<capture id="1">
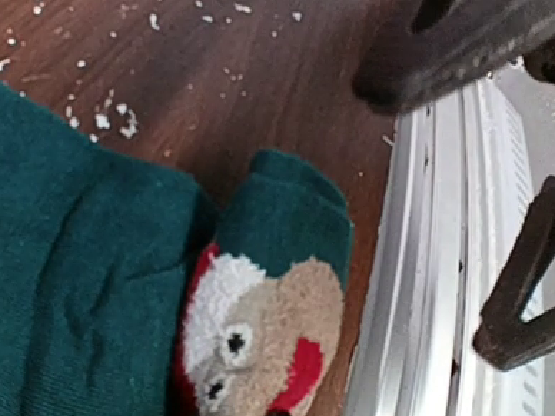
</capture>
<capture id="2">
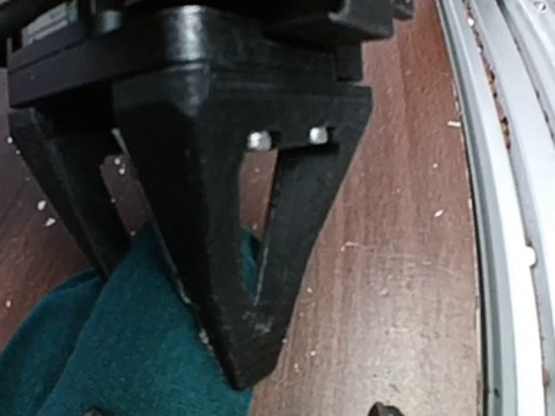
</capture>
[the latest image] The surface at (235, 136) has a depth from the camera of 8 cm.
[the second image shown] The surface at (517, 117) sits 22 cm from the camera.
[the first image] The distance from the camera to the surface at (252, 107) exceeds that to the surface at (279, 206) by 6 cm.
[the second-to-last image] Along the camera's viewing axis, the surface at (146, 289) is 10 cm out.
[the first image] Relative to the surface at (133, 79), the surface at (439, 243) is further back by 7 cm.
